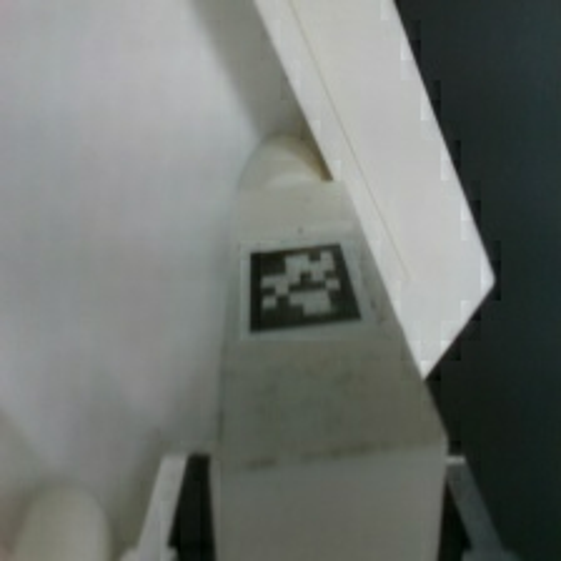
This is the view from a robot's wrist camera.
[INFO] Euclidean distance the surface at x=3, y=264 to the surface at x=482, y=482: 19.5 cm
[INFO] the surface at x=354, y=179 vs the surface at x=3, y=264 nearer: The surface at x=354, y=179
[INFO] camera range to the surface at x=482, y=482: 17.7 cm
